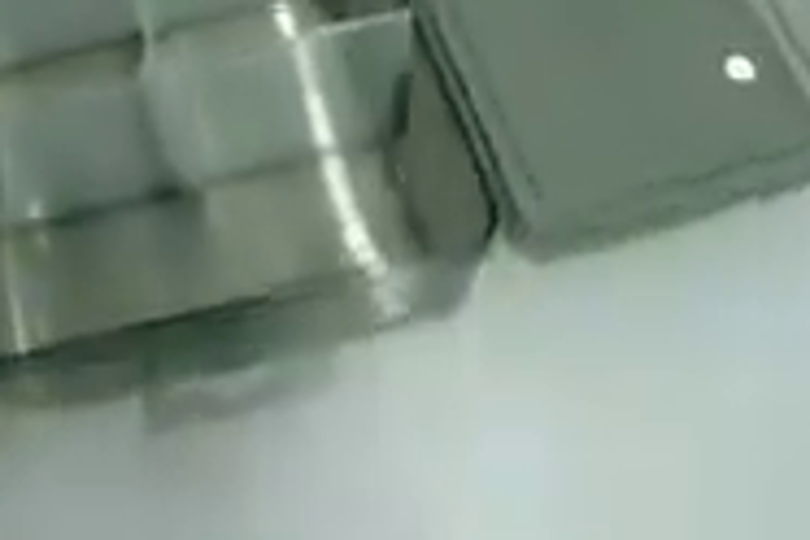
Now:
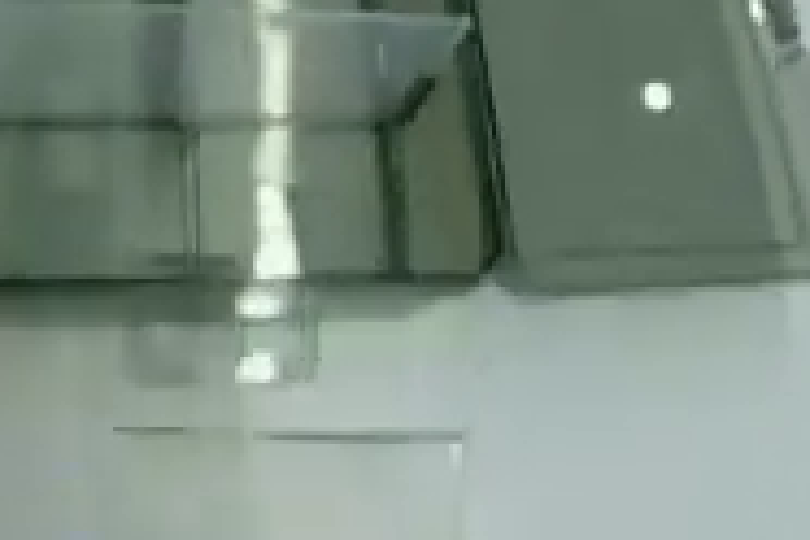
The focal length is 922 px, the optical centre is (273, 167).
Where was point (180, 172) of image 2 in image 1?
[194, 234]
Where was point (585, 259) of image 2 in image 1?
[608, 207]
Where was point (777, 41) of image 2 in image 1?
out of view
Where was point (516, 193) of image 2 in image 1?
[516, 166]
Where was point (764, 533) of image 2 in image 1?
out of view
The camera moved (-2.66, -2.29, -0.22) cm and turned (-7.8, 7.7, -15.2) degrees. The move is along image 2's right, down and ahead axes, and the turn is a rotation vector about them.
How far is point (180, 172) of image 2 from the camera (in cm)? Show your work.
Same point in image 1: (194, 234)
Lens distortion: small
Without the rotation = (194, 234) rotated by (7.8, -7.7, 15.2) degrees = (70, 69)
Disparity in x = 70 - 180 = -110 px
Pixels from centre = 70 - 273 = -203 px
Depth = (focal length × move right - pixels from centre × move ahead) / disparity = (922 × (-2.66) - (-203) × (-0.22)) / (-110) = (-2452.52 - 44.66) / (-110) = -2497.18 / (-110) = 22.7 cm
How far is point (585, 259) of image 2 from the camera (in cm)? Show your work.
Same point in image 1: (608, 207)
Lens distortion: too large to triangulate
Estimated depth ≈ 20.0 cm
